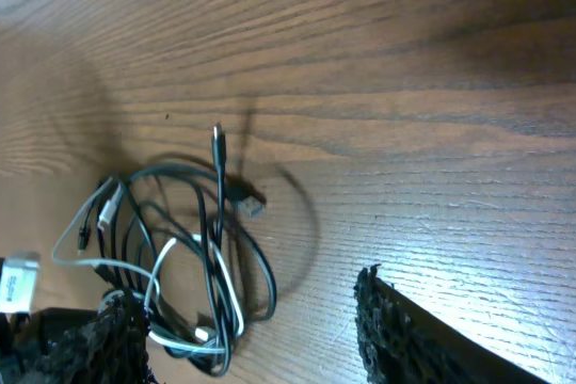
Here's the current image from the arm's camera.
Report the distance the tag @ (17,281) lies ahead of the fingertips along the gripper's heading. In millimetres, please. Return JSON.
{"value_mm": 141}
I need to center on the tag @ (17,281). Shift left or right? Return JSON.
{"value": "left"}
